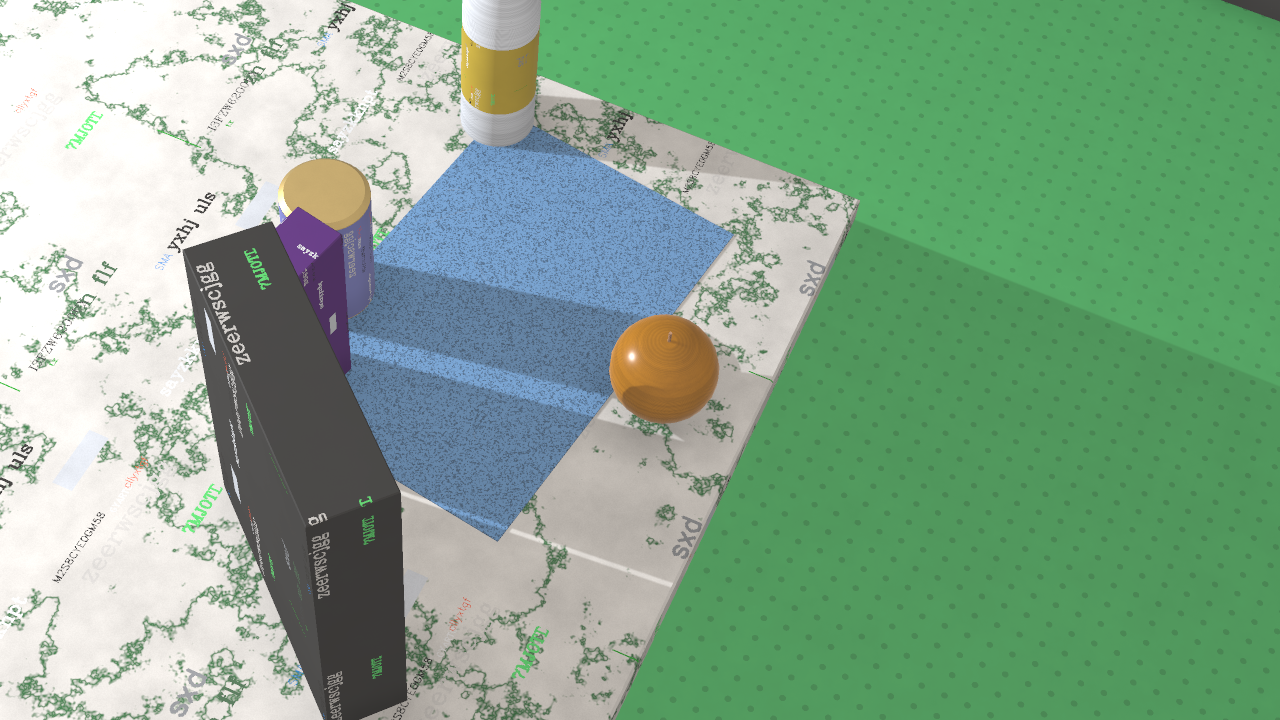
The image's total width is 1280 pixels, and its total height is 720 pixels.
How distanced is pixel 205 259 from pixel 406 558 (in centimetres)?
31.3

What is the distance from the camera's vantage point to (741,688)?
7.739ft

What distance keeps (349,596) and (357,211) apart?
1.118ft

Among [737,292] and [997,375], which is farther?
[997,375]

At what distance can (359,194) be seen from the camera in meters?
1.43

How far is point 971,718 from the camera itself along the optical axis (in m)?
2.36

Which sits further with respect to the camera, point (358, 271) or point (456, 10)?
point (456, 10)

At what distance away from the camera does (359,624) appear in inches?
48.31

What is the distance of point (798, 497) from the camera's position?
2.51 m

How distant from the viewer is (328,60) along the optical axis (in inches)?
65.34

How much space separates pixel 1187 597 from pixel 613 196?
119.5cm

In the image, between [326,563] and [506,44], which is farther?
[506,44]

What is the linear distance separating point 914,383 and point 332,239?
139.1 centimetres

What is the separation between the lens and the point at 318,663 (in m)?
1.26

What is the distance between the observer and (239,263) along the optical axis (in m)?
1.19

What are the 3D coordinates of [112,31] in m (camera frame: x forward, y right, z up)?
(1.657, -0.436, 0.272)

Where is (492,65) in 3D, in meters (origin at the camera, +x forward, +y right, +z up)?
(1.542, -0.114, 0.227)

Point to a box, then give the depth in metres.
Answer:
(302, 472), 1.118 metres
